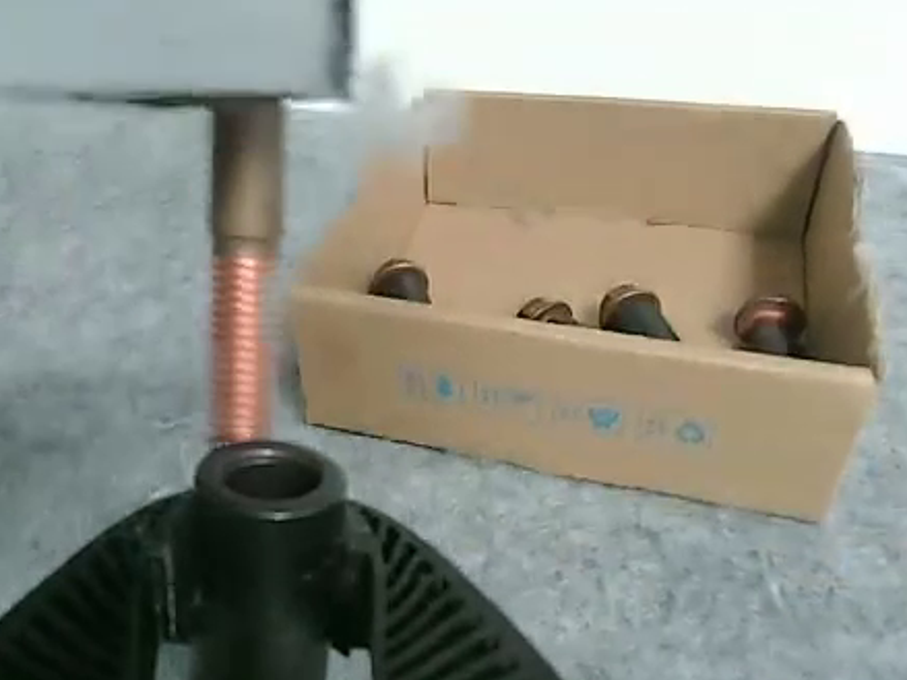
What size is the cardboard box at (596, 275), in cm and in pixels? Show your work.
Physical size ≈ 15.8 cm
Opposite edges: (330, 227), (875, 326)
Apparent size = √((875 - 330)² + (326 - 227)²) = 554 px
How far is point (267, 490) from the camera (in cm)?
12.3
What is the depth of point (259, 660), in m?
0.12
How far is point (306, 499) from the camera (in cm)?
11.2
